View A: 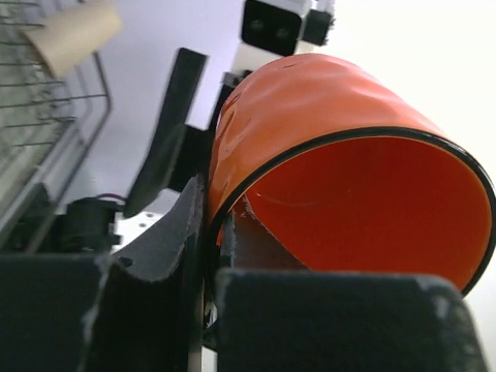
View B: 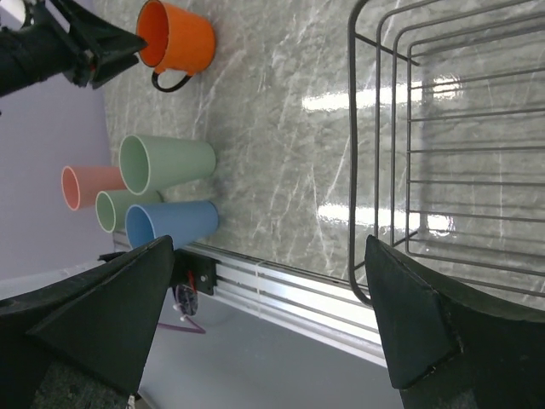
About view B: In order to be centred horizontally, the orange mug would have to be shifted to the right.
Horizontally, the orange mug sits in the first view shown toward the right.
